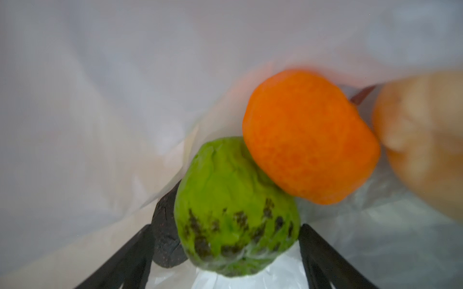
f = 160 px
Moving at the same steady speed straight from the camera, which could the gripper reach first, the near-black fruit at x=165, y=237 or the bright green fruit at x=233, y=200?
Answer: The bright green fruit.
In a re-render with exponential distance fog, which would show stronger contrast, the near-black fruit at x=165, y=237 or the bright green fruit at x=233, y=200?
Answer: The bright green fruit.
